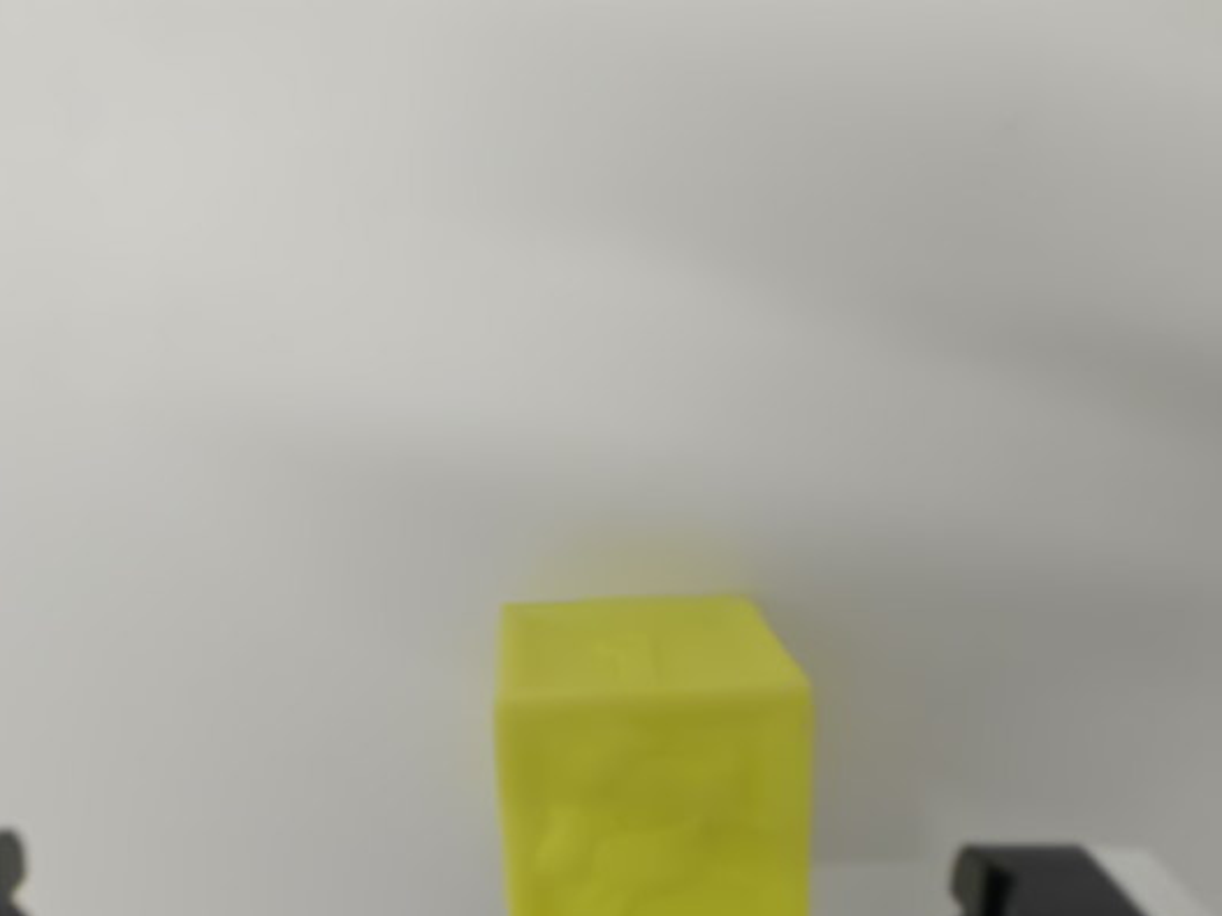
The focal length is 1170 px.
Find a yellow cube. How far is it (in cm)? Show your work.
Location: (652, 717)
Opposite edges: (500, 788), (810, 781)
Size in the image = √((810 − 500)² + (788 − 781)²) = 310 px
Physical size ≈ 5.3 cm
Distance from the camera = focal length × physical size / size in the image = 1170 × 5.3 / 310 = 20.0 cm
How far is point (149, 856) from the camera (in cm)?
26.3
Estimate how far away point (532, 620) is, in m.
0.236
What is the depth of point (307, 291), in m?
0.231
